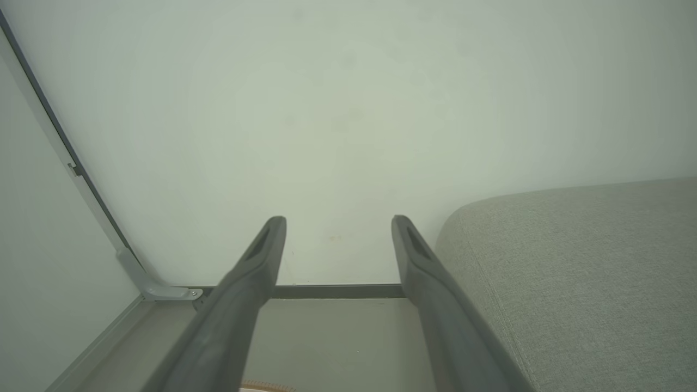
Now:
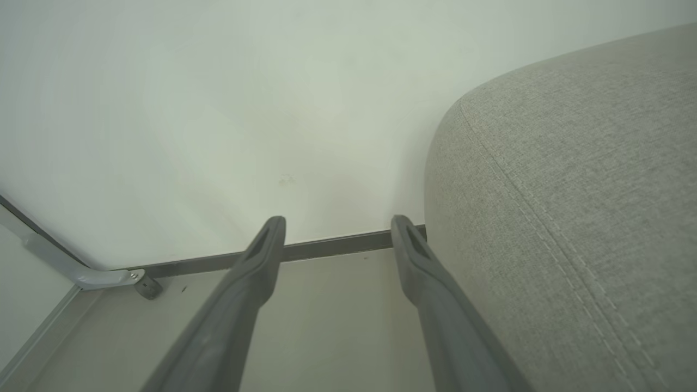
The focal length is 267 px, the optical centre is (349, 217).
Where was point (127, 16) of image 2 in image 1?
[268, 132]
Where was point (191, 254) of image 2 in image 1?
hidden
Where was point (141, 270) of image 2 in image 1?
[200, 290]
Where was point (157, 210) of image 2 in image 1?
[233, 245]
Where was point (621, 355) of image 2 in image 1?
[500, 325]
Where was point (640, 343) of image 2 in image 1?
[506, 321]
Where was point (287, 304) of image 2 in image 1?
[319, 330]
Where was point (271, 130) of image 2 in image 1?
[336, 207]
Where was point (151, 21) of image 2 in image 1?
[282, 138]
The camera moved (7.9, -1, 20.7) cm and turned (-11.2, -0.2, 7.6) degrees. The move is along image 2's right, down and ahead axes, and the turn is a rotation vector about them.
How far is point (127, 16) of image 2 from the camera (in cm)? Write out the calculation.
Same point in image 1: (268, 132)
Lens distortion: too large to triangulate
Depth by eye ≈ 31.5 cm
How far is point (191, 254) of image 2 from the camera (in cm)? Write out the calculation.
Same point in image 1: hidden, so can't triangulate
Depth by eye ≈ 63.4 cm
